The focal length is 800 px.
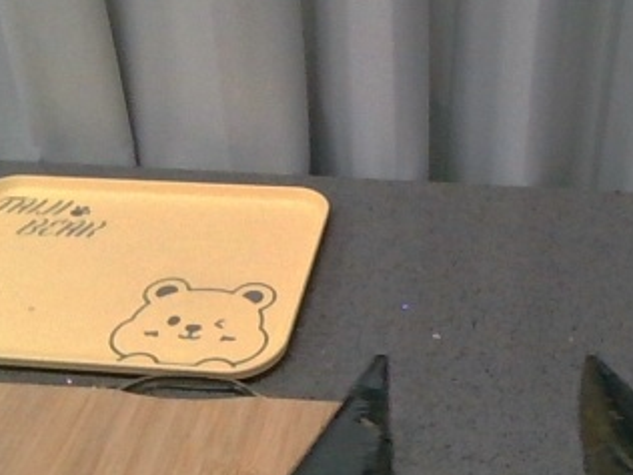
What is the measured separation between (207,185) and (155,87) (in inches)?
4.02

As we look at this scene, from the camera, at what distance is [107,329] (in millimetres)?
565

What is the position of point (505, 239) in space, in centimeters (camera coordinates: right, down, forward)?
(15.3, 0.2, 63.2)

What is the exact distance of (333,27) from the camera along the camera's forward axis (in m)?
0.672

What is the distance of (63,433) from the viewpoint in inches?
18.53

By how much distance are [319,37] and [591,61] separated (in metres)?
0.238

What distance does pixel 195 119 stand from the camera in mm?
727

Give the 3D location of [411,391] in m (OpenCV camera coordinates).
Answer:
(0.059, 0.095, 0.494)

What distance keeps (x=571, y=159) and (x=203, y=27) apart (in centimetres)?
34.9

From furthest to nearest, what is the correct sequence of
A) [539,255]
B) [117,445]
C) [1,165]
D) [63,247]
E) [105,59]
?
[1,165] > [105,59] > [63,247] > [539,255] > [117,445]

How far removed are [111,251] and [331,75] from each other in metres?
0.237

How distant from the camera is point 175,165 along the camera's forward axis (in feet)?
2.511

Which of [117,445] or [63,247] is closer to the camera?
[117,445]

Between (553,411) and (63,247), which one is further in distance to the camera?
(63,247)

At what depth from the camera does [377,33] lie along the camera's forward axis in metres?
0.655

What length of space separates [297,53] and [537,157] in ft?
0.764

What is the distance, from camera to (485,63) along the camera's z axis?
2.219 ft

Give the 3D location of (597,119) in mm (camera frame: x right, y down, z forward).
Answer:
(255, -107, 699)

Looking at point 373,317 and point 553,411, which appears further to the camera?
point 373,317

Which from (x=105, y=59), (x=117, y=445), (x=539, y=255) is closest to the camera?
(x=117, y=445)

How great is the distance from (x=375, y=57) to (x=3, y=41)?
323mm

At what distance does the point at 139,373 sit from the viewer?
51.9 centimetres

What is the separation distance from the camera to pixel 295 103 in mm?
709
